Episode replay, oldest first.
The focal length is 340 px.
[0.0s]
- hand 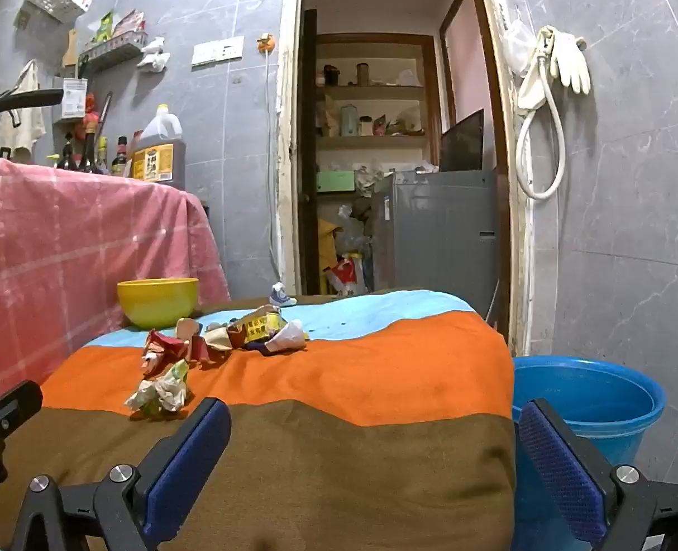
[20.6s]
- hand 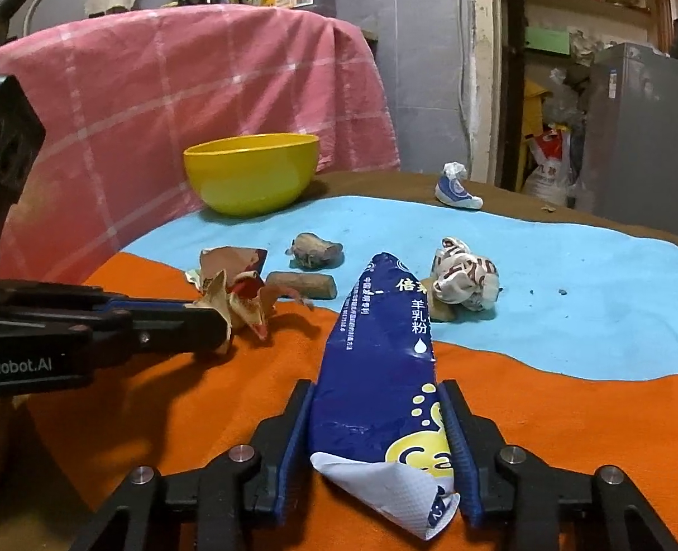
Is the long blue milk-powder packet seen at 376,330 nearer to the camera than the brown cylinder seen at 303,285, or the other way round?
the long blue milk-powder packet

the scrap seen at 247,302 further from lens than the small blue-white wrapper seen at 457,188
no

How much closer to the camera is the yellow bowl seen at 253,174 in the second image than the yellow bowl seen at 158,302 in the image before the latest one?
15.8 centimetres

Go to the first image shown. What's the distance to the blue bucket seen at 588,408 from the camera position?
around 40.7 centimetres

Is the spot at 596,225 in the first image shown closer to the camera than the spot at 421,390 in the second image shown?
no

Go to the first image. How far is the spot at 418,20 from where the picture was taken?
around 192.4 centimetres

